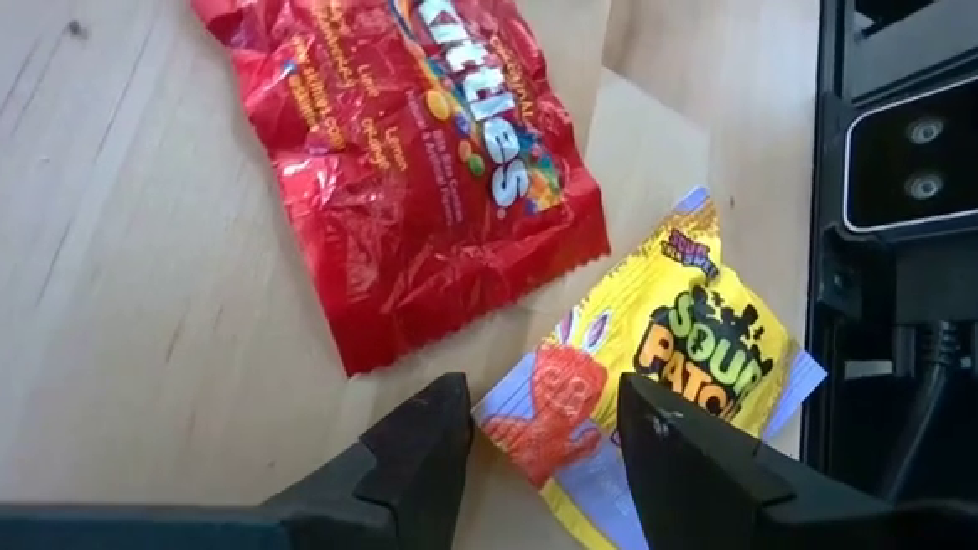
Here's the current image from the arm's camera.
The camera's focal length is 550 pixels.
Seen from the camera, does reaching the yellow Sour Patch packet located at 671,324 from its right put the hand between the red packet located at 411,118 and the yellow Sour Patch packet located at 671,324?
no
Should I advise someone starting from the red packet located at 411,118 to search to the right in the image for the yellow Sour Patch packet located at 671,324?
yes
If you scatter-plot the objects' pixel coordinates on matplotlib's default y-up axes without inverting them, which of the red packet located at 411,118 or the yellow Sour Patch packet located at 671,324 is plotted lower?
the red packet
